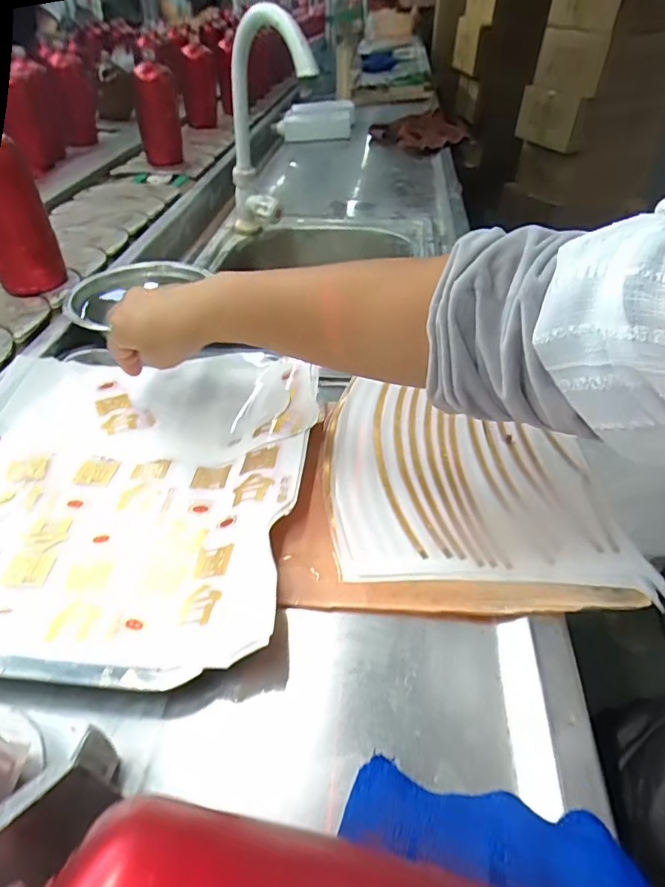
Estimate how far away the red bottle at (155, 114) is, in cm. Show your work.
Endpoints: (151, 61), (164, 168)
Actual size ≈ 23.3 cm
Size in pixels = sqrt((164 - 151)^2 + (168 - 61)^2) = 108 px
Focal length ≈ 510 px
Depth = focal length * actual size / size in pixels = 510 * 23.3 / 108 = 110.0 cm
